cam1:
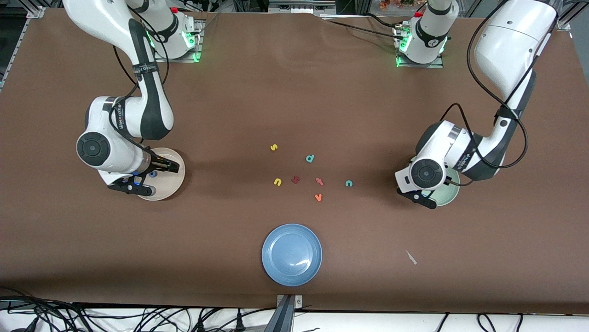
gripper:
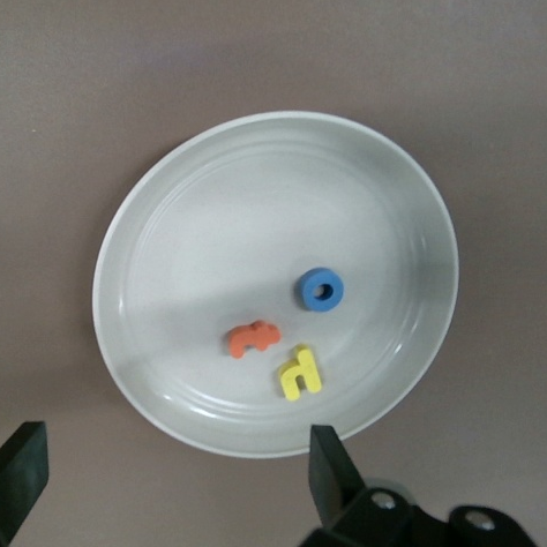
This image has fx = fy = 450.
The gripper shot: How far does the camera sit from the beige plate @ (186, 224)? Roughly 23.9 centimeters from the viewpoint.
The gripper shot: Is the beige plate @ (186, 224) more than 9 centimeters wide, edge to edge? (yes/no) Yes
